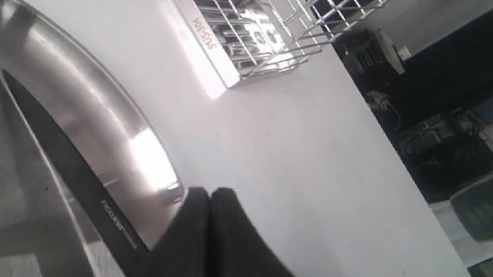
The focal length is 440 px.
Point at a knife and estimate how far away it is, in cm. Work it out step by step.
Pixel: (109, 220)
Opposite edges: (61, 176), (85, 161)
Apparent size = √((85 - 61)² + (176 - 161)²) = 28 px
Actual size ≈ 1.2 cm
Depth = focal length · actual size / apparent size = 440 · 1.2 / 28 = 18.9 cm
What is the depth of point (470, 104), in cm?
323.4
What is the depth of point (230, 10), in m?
0.449
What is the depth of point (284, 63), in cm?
47.8
